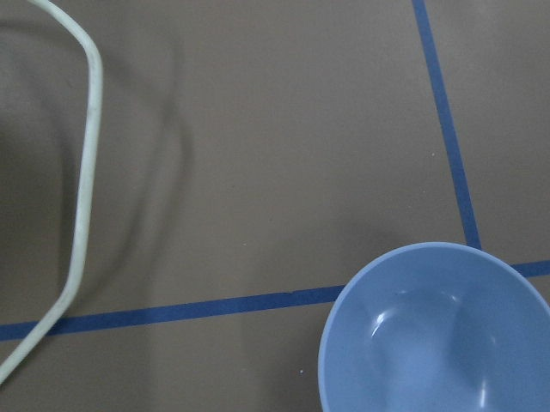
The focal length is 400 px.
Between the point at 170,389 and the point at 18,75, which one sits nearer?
the point at 170,389

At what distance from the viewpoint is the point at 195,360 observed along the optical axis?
0.830 feet

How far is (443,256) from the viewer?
23.1cm

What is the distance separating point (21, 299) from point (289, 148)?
20.4 centimetres

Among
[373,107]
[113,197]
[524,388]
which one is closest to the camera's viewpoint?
[524,388]

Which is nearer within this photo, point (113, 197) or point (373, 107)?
point (113, 197)

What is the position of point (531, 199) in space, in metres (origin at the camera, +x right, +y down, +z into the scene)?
(0.185, -0.006, 0.287)

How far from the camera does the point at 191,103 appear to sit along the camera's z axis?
11.51 inches

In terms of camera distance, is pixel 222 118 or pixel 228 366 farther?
pixel 222 118

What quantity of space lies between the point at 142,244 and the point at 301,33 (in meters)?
0.198

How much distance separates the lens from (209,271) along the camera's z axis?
0.872 feet

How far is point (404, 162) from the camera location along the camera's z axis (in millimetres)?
289

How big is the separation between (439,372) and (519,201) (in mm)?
134

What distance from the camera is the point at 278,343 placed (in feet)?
0.845

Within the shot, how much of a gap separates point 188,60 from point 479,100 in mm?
222

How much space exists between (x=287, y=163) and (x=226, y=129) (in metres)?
0.051

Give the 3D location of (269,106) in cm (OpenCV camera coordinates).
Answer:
(-0.4, -7.5, 29.4)

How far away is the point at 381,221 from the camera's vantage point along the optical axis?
0.278 meters

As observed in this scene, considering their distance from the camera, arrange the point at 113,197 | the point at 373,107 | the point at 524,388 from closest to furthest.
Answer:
1. the point at 524,388
2. the point at 113,197
3. the point at 373,107

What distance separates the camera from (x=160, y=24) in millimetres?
306

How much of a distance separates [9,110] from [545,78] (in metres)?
0.404

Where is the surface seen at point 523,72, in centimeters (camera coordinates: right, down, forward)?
(19.4, -10.6, 31.0)

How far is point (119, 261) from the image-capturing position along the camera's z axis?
265 millimetres
